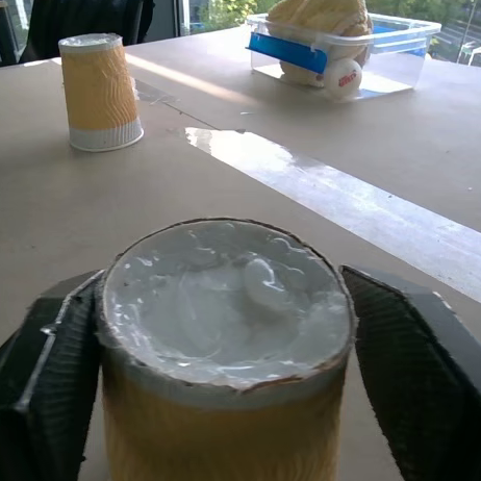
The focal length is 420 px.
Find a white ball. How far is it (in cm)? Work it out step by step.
Location: (342, 74)
Edge pixels: (343, 58), (343, 97)
Apparent span = 97 - 58 = 39 px
Real span ~ 3.9 cm
Depth = focal length * real span / apparent span = 420 * 3.9 / 39 = 42.0 cm
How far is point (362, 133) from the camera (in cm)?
36.0
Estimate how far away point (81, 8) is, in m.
1.045
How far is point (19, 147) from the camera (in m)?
0.380
